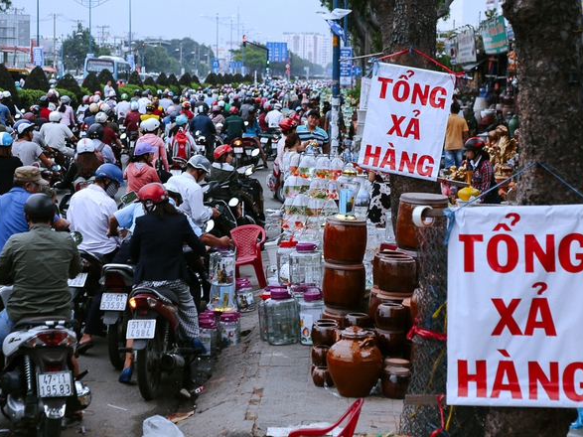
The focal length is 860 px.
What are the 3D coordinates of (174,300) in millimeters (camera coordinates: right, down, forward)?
(-973, 680, 7174)

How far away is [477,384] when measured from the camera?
410cm

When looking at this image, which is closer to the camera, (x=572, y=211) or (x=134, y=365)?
(x=572, y=211)

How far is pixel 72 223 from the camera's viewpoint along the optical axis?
28.6ft

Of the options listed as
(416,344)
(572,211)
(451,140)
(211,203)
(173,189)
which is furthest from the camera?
(451,140)

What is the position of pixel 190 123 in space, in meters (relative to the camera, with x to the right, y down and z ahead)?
(-2.61, -2.45, 22.28)

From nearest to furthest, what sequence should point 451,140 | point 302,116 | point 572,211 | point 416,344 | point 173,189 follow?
point 572,211, point 416,344, point 173,189, point 451,140, point 302,116

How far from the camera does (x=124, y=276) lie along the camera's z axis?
7.60 meters

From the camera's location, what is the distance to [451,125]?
18.8 meters

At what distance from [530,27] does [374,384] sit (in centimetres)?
334

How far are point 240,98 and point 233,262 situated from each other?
29451mm

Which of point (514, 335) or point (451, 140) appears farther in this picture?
point (451, 140)

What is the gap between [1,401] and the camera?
6.06 metres

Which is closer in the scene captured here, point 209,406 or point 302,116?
point 209,406

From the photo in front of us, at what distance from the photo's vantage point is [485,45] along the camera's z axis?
24.0 metres

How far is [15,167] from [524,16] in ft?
30.3

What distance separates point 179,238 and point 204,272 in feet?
4.88

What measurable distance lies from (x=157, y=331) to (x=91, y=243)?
6.27ft

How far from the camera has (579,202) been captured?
4400 millimetres

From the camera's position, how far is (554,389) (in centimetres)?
404

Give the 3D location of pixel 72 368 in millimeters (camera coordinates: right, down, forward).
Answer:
(-1522, 1043, 5996)

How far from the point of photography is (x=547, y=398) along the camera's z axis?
13.2 feet

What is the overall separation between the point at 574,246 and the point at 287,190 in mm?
8526
